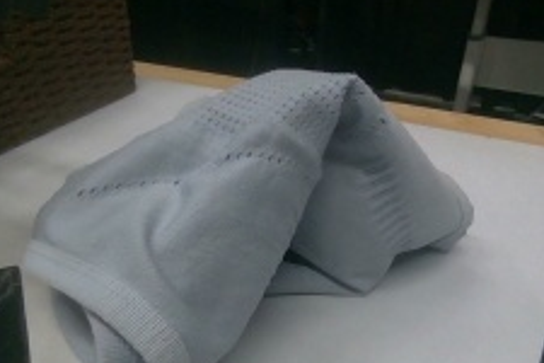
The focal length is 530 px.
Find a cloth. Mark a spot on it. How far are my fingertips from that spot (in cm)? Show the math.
Where the fingertips would meet: at (270, 299), depth ≈ 11.2 cm
Cloth: at (250, 211), depth ≈ 19.0 cm
Ahead = object depth − fingertip depth = 19.0 − 11.2 = 7.8 cm
Right of the fingertips ≈ -0.1 cm
Down from the fingertips ≈ -2.6 cm
Distance = √(ahead² + right² + down²) = √(7.8² + (-0.1)² + (-2.6)²) = 8.2 cm
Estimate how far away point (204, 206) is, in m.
0.19
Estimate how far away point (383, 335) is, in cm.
25.8
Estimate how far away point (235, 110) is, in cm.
20.7
